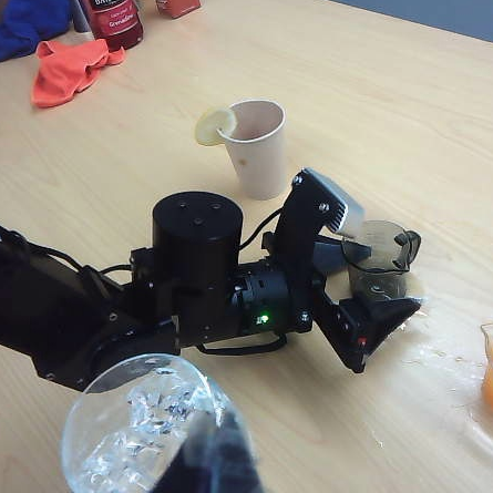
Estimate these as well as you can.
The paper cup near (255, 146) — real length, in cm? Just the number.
11
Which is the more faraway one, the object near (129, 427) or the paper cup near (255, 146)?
paper cup
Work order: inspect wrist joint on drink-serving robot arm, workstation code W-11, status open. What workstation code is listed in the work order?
W-11
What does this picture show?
A black robot arm reaches across a light wooden table toward a small transparent jug, with a paper cup, a glass of ice and other items around it.
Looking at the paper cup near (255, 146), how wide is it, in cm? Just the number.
6
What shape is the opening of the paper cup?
Round
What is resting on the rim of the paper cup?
A slice of lemon
